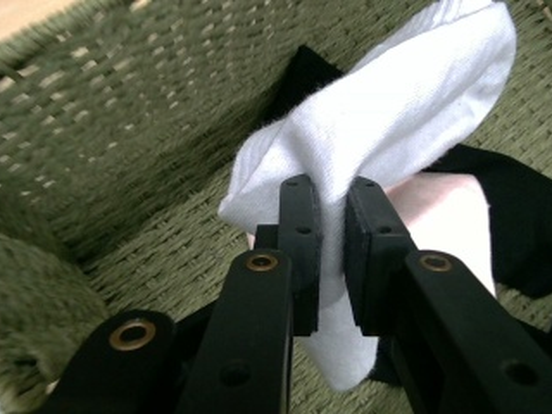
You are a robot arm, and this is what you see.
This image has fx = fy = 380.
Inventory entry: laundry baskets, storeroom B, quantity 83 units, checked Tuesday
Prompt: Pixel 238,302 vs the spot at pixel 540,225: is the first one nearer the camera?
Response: Yes.

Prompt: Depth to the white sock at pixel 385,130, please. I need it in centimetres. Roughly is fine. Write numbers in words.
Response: Twelve centimetres.

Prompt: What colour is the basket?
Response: Olive green

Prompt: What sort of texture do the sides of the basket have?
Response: They have a woven texture, with small gaps between the strands.

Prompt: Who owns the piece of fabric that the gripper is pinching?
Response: I can't tell from the photo who owns it.

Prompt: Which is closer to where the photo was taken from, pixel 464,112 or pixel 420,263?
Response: Pixel 420,263.

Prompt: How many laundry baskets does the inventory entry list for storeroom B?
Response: The entry lists 83 units.

